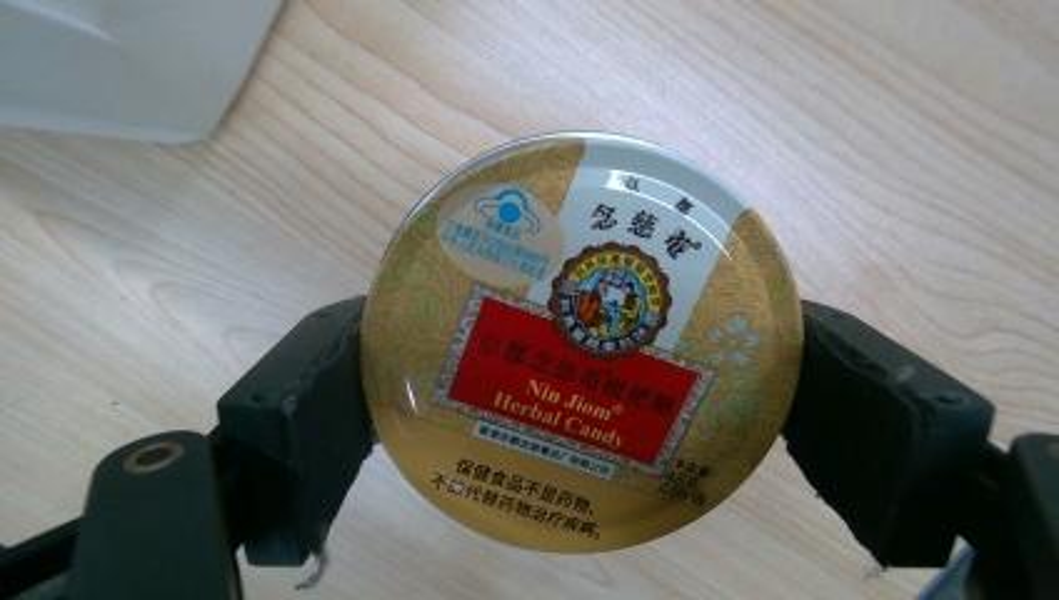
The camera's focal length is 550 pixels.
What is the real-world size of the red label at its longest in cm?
3.1
